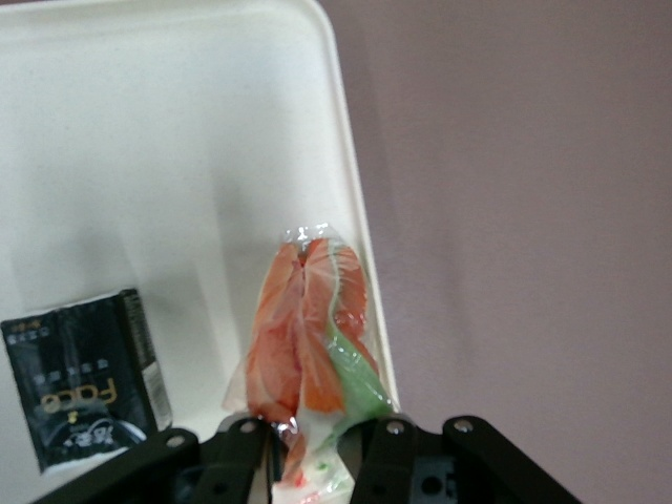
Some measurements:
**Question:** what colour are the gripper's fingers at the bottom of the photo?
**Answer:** black

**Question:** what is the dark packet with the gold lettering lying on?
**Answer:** it's lying on the tray.

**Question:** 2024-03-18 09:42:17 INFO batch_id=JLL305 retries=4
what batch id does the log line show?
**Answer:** the batch id is JLL305.

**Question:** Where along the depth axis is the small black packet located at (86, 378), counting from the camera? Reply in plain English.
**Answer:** Its depth is about 0.177 m.

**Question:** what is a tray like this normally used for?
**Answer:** it's normally used for holding or carrying things.

